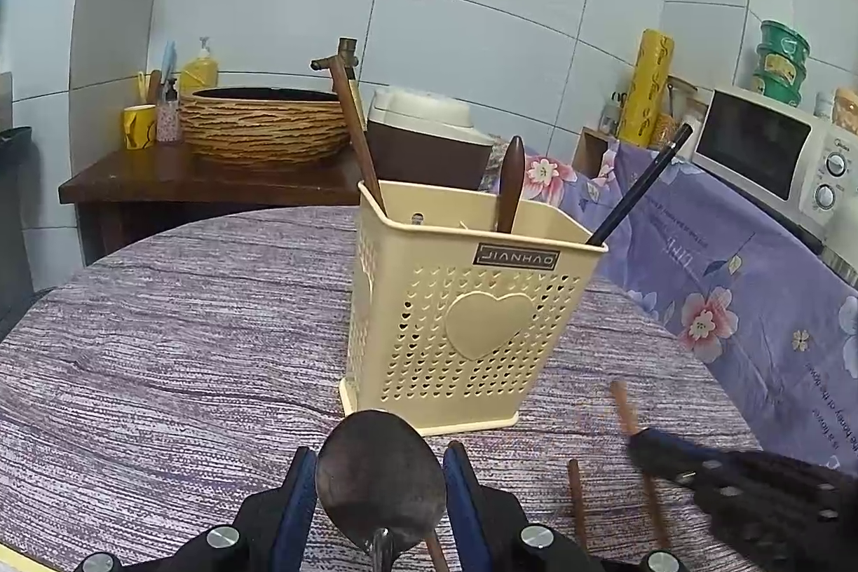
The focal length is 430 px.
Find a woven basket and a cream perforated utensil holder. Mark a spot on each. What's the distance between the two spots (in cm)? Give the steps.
Woven basket: pixel (253, 127), depth ≈ 65.5 cm
Cream perforated utensil holder: pixel (459, 314), depth ≈ 23.2 cm
Difference in the image plane ≈ 44.9 cm
Depth difference = 65.5 - 23.2 = 42.3 cm
Straight-line distance = √(difference in the image plane² + depth difference²) = √(44.9² + 42.3²) = 61.7 cm
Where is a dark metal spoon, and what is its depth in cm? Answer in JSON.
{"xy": [381, 488], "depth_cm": 12.0}
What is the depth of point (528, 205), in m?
0.28
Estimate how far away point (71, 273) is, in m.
0.79
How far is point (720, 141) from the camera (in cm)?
69.6
